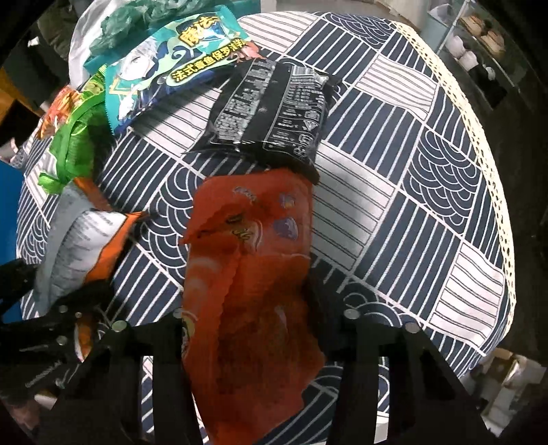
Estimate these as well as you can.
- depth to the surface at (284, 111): 4.8 inches.
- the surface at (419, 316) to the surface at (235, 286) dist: 5.1 inches.
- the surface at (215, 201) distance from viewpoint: 3.7 inches.
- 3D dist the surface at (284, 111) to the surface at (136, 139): 5.3 inches.
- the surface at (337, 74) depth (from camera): 5.9 inches.
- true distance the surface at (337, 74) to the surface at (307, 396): 9.9 inches.
